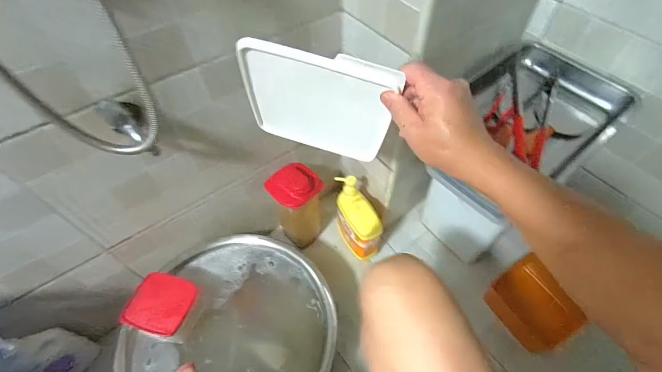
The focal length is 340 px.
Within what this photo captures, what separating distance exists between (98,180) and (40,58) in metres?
0.284

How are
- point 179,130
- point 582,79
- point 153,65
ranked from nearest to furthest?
point 153,65, point 179,130, point 582,79

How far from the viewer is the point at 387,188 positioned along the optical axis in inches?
34.38

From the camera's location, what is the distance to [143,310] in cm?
69.9

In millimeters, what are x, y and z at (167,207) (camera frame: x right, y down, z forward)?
(-366, 48, 772)

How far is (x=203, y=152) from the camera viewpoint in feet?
2.311

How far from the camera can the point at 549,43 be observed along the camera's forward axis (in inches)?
28.54

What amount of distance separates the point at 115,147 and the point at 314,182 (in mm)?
424

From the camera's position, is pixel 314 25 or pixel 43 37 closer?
pixel 43 37

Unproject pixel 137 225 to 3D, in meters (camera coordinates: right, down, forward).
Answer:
(-0.411, 0.084, 0.737)

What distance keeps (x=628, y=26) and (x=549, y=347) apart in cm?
70.3

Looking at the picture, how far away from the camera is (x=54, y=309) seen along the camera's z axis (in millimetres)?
712

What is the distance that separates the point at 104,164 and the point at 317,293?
506mm

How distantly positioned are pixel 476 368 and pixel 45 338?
2.739 ft

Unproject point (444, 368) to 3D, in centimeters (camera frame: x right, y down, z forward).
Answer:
(13.2, 21.2, 38.6)

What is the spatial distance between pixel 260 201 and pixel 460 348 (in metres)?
0.636

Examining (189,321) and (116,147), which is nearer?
(116,147)

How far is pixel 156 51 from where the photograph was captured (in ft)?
1.555

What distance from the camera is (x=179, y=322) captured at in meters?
0.692

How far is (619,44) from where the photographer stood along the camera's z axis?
0.634m

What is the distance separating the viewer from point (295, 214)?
98.3cm

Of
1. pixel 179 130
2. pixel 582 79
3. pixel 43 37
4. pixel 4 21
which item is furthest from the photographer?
pixel 582 79

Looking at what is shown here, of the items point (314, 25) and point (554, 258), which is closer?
point (554, 258)
